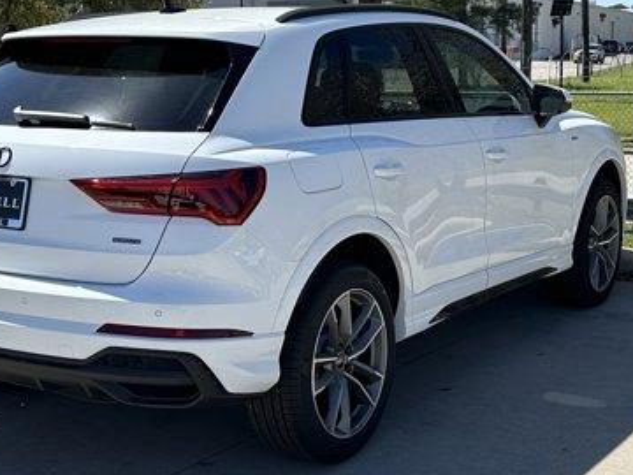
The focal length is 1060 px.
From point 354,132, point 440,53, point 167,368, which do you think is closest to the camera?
point 167,368

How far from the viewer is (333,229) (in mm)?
4137

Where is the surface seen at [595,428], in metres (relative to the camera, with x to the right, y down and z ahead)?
(1.23, 0.84, 4.81)

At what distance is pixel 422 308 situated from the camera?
488cm

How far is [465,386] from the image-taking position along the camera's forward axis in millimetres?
5400

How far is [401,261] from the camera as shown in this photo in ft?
15.2

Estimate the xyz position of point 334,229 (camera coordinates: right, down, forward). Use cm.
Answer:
(7, -3, 415)

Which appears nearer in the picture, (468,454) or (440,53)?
(468,454)

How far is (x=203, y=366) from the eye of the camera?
3743 mm

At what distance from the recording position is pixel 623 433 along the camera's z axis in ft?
15.6

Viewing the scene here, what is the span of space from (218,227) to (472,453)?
1.59 metres

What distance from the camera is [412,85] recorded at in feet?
16.5

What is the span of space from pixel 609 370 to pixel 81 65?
10.3 feet

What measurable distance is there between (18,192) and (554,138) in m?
3.30

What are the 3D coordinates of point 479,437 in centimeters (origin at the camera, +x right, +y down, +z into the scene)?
(71, 87, 471)

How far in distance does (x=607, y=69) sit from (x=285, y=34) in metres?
59.5

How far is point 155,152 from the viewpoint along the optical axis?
374 cm

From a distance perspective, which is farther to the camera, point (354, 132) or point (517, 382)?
point (517, 382)

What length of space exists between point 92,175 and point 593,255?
391 cm

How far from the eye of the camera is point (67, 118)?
13.0 ft

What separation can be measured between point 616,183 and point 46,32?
402cm

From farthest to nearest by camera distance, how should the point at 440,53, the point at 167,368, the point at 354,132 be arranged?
the point at 440,53 > the point at 354,132 > the point at 167,368
